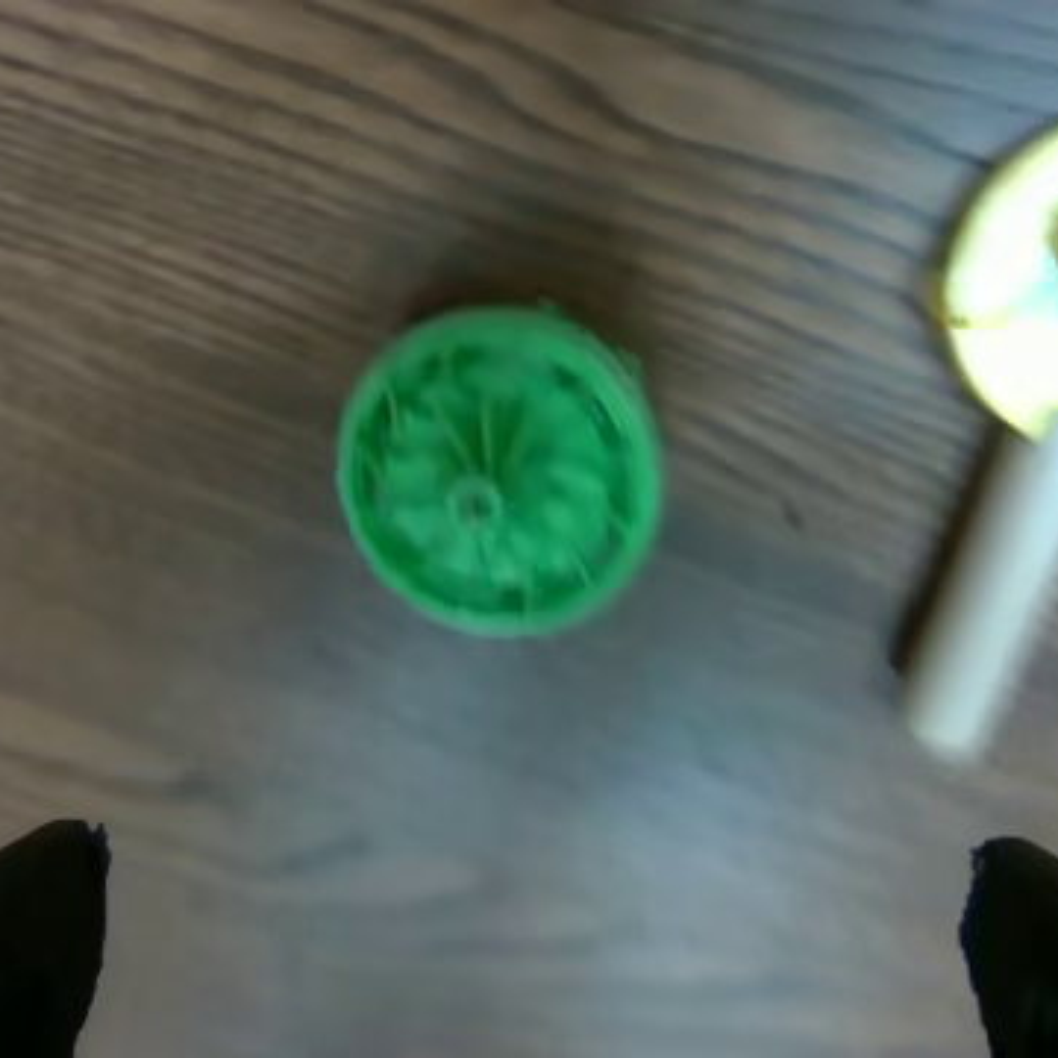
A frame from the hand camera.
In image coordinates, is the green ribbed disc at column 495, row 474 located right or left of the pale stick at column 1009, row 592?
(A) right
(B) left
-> B
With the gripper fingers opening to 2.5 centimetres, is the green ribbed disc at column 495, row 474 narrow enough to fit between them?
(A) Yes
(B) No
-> B
